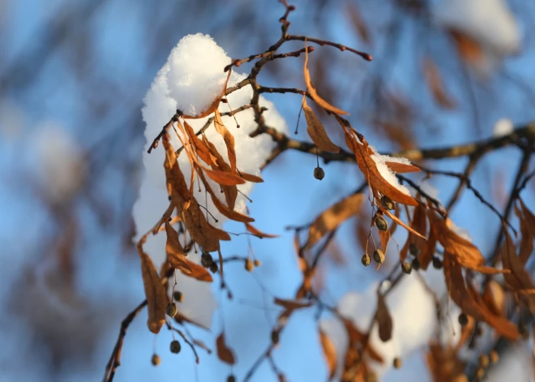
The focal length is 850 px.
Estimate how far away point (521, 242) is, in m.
0.63
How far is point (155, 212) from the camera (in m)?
0.68
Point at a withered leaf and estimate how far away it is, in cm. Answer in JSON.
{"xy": [153, 293], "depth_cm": 55.8}
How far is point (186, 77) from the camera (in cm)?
56.0
